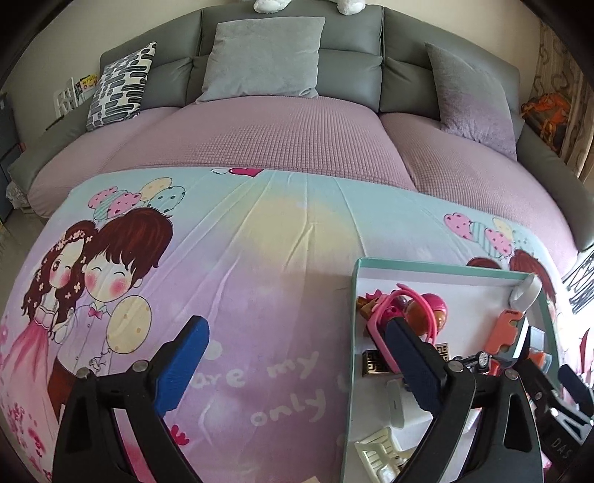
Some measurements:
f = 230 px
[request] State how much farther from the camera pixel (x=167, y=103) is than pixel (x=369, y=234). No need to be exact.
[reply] around 47 cm
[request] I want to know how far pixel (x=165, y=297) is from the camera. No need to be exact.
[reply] around 20 cm
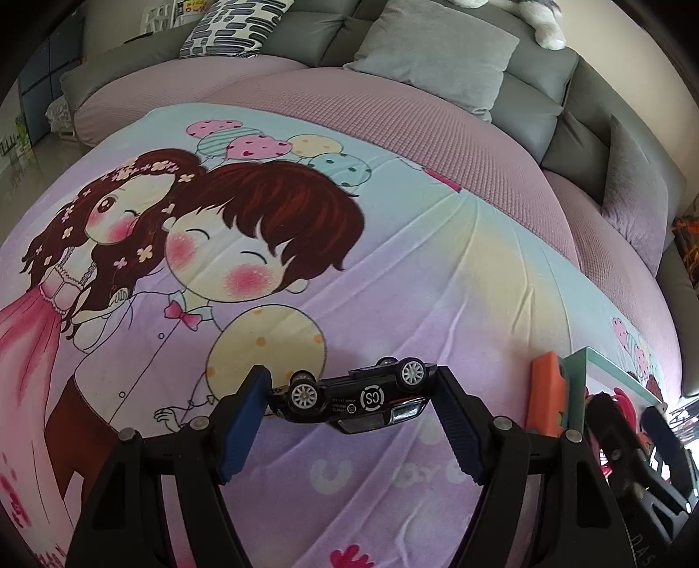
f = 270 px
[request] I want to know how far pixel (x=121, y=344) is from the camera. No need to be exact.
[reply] around 12 cm
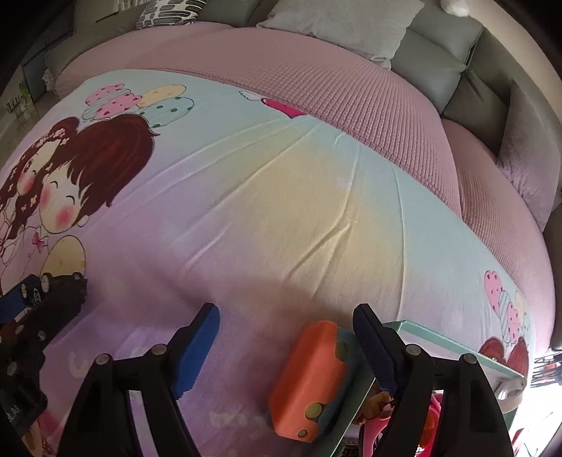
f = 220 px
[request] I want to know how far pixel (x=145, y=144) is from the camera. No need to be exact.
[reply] around 14 cm
